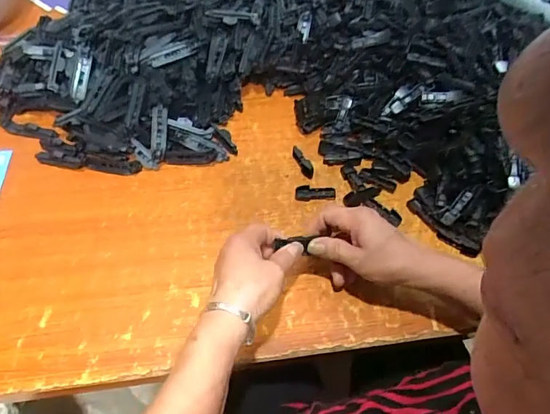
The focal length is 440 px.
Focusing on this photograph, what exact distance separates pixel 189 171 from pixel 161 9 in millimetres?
237

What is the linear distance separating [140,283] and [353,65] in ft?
1.363

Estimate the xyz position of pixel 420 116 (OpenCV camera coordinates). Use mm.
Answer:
(194, -120, 586)

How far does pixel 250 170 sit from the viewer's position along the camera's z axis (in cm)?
58.7

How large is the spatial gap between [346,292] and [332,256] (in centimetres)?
6.7

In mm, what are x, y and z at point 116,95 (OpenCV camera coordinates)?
(-207, -146, 572)

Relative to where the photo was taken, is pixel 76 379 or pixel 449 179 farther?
pixel 449 179

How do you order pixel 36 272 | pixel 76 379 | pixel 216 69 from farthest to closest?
pixel 216 69 > pixel 36 272 > pixel 76 379

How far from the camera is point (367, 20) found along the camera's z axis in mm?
631

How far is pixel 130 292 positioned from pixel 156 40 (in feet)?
1.111

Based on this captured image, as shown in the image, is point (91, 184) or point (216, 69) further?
point (216, 69)

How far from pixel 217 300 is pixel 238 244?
0.062 metres

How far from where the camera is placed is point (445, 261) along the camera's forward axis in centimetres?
43.1

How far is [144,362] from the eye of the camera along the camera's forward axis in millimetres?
440

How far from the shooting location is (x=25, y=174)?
22.43 inches

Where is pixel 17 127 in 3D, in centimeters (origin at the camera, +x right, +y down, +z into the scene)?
(-35.2, -10.8, 59.8)

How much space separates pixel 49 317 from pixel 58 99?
29.9 centimetres

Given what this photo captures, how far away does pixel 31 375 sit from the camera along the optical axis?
430 mm

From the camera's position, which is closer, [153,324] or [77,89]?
[153,324]

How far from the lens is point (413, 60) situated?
606mm

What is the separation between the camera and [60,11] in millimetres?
759

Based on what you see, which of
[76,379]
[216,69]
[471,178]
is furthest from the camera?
[216,69]

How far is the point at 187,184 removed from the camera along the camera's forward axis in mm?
569
